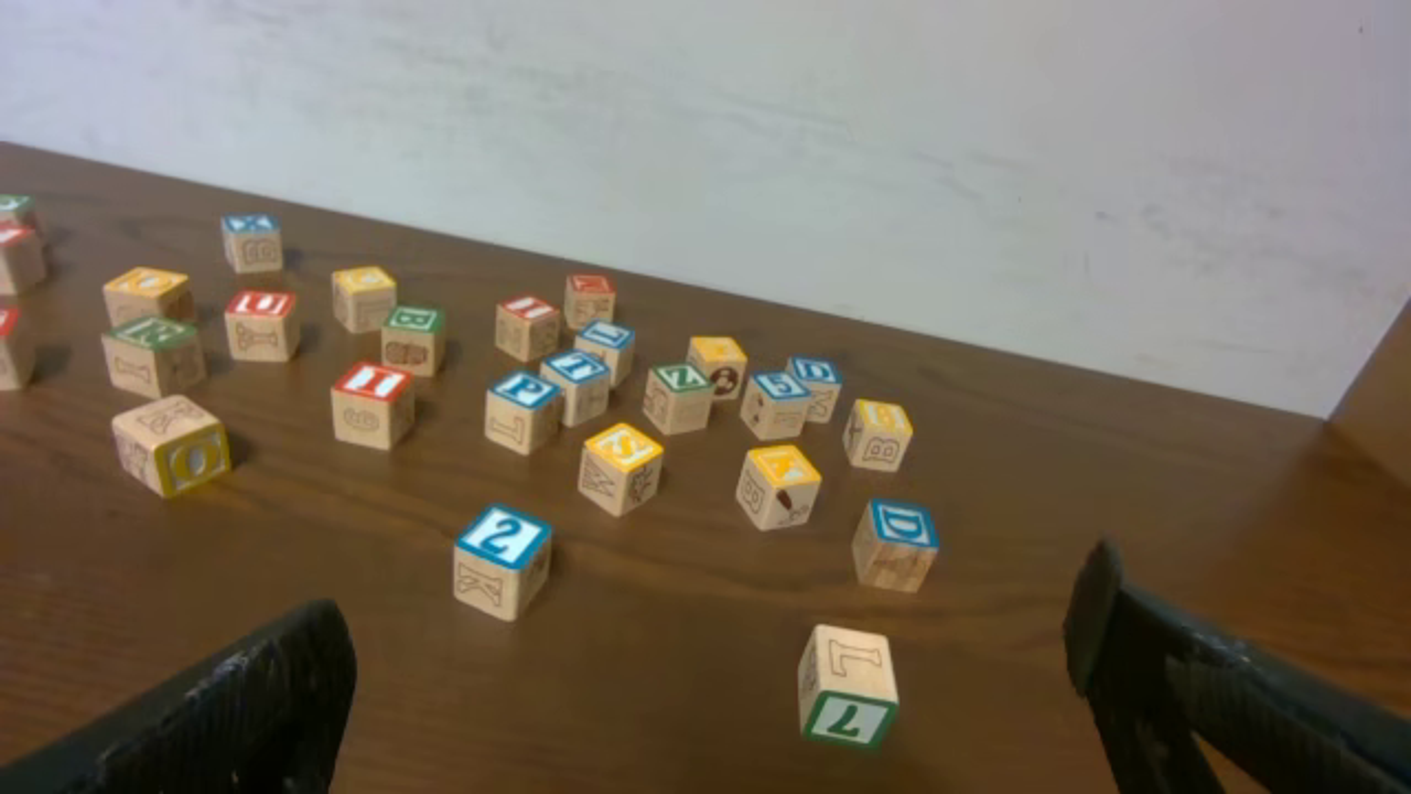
Camera-to-yellow-faced cube located at 878,426 range? Roughly 0.423 metres from the viewpoint.
How wide is the yellow-faced cube located at 878,426, so I know how far to open the claw? 0.036 metres wide.
